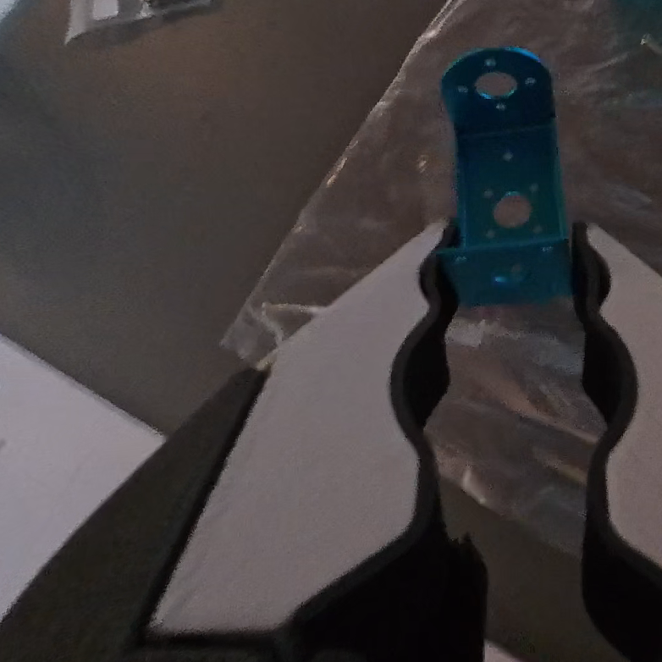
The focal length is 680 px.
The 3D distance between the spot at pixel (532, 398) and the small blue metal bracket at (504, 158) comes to 0.061 m.
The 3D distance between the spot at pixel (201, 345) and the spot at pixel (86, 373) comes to 0.038 m.
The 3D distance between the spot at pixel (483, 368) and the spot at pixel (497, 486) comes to 0.030 m.
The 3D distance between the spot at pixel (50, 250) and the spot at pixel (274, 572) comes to 0.206 m.
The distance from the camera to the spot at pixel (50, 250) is 0.256 m.
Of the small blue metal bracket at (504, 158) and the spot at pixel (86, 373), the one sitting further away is the spot at pixel (86, 373).
